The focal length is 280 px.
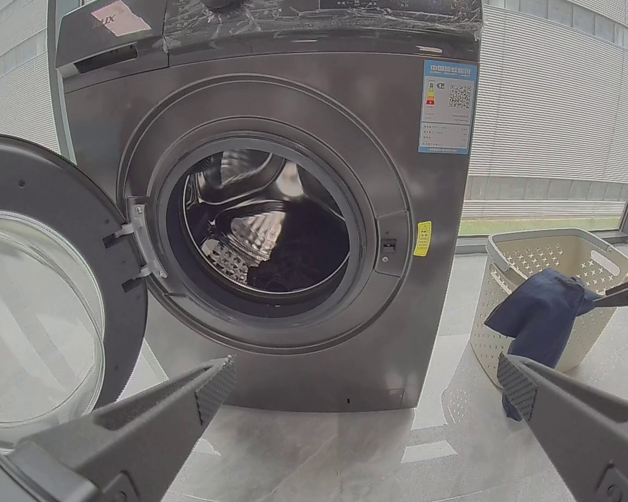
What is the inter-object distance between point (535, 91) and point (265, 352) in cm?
133.5

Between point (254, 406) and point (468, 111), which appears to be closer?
point (468, 111)

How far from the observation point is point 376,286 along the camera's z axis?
0.43 m

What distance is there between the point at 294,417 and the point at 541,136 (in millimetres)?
1395

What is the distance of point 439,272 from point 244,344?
37.3 cm

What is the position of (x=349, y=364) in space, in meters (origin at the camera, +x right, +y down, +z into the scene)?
(0.062, 0.217, 0.520)

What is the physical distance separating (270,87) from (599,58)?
1544 mm

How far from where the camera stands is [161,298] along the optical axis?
0.49 metres

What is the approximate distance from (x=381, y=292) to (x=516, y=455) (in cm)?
52.0

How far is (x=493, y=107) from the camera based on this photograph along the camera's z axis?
0.88 m

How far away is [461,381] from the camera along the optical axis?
65.2cm

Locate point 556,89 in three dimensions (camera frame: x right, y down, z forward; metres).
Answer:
(1.016, -0.680, 0.792)

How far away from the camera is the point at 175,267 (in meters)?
0.45

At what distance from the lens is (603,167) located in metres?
0.93

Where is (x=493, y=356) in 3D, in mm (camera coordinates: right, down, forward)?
(439, 279, 600)

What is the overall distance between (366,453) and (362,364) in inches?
9.03

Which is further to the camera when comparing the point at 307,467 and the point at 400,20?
the point at 307,467

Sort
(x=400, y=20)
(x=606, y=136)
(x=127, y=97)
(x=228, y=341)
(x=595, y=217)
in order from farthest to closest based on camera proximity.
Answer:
(x=595, y=217), (x=606, y=136), (x=228, y=341), (x=127, y=97), (x=400, y=20)

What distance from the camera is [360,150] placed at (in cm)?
32.2

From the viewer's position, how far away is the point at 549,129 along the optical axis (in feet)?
2.91

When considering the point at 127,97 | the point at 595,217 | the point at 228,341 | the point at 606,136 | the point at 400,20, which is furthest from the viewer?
the point at 595,217

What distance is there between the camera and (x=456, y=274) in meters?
1.05

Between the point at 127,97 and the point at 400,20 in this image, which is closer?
the point at 400,20
